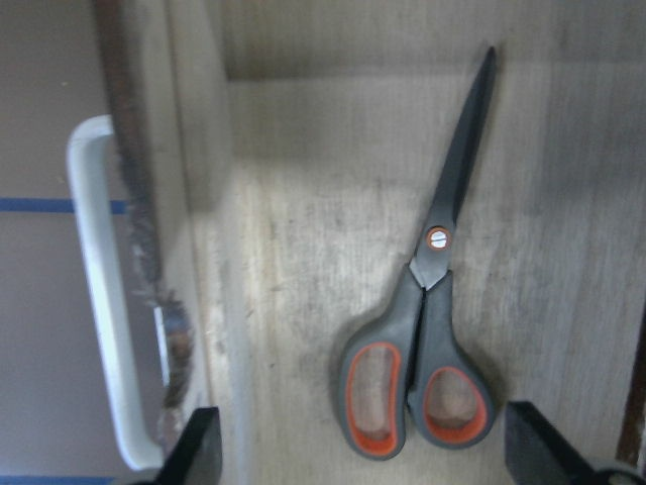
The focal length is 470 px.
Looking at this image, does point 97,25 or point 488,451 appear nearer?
point 97,25

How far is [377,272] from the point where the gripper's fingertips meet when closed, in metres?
0.077

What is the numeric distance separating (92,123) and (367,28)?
0.376 ft

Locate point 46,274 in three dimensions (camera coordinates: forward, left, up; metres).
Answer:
(0.348, 0.207, -0.022)

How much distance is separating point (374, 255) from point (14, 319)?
0.300m

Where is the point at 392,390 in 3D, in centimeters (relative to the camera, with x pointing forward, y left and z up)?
(23.4, -3.4, -7.3)

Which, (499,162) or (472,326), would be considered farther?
(472,326)

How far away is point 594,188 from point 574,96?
0.041 metres

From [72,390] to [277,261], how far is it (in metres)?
0.259

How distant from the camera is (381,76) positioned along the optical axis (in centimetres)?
19.7

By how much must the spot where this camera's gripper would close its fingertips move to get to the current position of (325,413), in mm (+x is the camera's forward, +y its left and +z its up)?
(85, 12, -31)

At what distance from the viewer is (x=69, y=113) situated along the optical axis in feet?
1.046

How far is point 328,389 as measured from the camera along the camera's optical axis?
0.242 meters

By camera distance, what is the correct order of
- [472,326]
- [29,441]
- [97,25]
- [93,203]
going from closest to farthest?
1. [97,25]
2. [93,203]
3. [472,326]
4. [29,441]

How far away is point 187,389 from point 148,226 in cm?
6.8

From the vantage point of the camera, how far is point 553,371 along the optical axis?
0.756 feet

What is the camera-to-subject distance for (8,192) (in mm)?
332

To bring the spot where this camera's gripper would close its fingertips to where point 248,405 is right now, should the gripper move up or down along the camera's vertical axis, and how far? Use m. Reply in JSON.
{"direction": "down", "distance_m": 0.024}

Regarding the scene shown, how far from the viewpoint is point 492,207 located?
0.210 m

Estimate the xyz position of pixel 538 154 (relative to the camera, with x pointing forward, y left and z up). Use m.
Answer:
(0.202, -0.092, 0.039)

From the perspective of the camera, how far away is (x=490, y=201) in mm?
209

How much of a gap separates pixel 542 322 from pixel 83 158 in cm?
21.3

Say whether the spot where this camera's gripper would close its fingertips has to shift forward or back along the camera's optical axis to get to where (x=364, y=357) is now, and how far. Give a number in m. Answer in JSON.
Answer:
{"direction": "forward", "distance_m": 0.075}

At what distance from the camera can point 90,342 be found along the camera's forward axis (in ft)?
1.193

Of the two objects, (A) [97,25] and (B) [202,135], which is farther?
(B) [202,135]

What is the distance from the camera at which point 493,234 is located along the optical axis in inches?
8.38

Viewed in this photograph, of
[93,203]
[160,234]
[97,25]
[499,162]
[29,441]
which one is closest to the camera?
[97,25]
